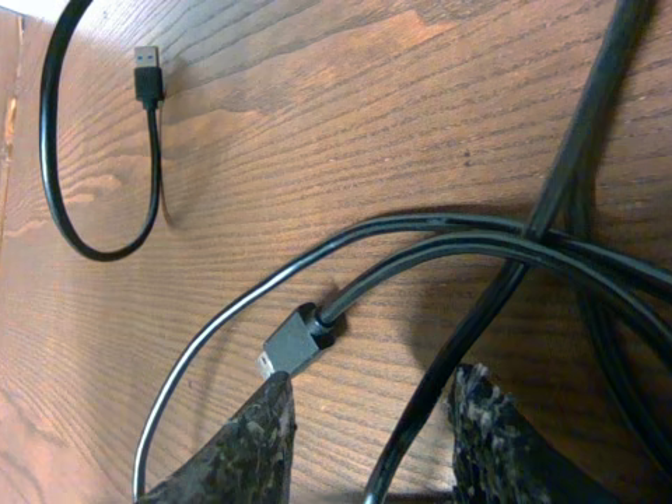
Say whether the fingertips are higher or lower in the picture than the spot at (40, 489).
The fingertips are higher in the picture.
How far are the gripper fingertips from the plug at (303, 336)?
4.1cm, roughly.
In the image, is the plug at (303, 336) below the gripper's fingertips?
No.
